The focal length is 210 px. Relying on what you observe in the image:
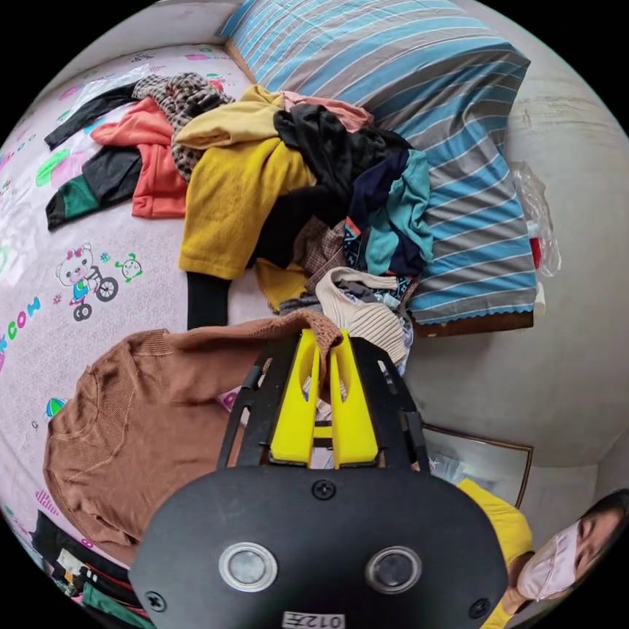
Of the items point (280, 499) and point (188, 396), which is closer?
point (280, 499)

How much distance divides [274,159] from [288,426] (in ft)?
1.476

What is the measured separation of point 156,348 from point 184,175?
0.373 meters

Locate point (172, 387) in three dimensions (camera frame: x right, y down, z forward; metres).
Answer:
(-0.283, 0.138, 0.333)

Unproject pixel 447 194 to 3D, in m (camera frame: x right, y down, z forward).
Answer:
(0.463, -0.436, 0.573)

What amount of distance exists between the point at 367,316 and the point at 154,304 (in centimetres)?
48.8

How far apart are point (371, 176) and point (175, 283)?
60.2 centimetres

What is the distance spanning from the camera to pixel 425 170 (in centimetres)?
55.5

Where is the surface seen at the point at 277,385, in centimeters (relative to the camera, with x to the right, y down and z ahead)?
(-1.6, 3.0, 8.3)

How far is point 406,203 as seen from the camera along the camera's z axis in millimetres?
639

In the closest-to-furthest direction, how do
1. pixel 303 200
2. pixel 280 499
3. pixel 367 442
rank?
pixel 280 499, pixel 367 442, pixel 303 200

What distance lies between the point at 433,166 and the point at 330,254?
504 millimetres

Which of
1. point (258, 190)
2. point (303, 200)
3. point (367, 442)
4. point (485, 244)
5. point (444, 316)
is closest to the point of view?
point (367, 442)

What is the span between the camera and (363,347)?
106 millimetres

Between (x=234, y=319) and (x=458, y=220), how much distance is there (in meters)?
0.801

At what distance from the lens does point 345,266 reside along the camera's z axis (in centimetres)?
62.8

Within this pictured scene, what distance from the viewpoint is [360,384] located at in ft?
0.275

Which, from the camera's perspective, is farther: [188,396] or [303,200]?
[303,200]

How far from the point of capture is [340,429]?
66 mm

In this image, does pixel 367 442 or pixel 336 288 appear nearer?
pixel 367 442

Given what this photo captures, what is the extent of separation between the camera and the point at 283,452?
0.058m

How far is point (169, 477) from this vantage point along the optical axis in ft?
0.921

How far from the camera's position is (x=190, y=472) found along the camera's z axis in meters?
0.312
